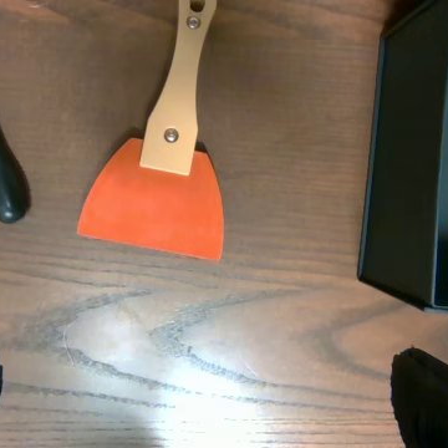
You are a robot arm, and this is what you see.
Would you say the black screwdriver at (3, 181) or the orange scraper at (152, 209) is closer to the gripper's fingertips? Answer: The orange scraper
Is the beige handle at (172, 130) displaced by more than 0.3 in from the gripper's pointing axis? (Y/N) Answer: Y
